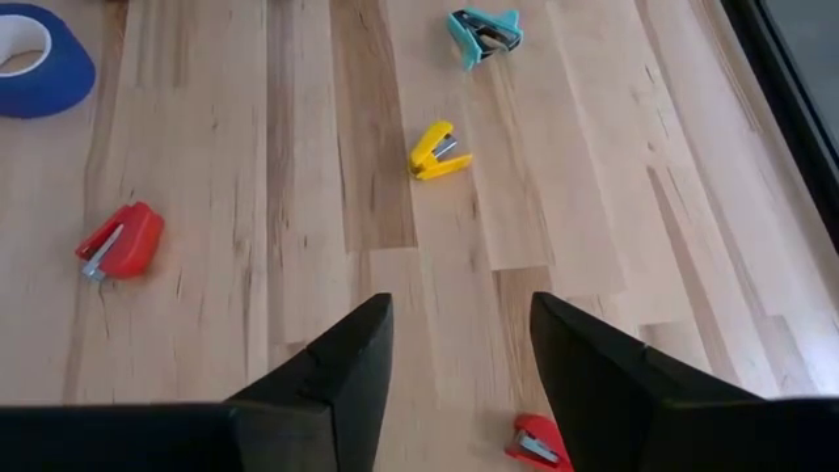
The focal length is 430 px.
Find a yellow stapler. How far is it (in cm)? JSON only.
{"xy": [438, 142], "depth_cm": 27.3}
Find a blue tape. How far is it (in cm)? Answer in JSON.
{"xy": [47, 87], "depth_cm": 23.7}
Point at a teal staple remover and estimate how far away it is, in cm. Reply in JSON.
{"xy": [485, 33], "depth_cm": 31.7}
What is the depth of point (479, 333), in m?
0.250
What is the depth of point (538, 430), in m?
0.224
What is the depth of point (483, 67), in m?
0.320
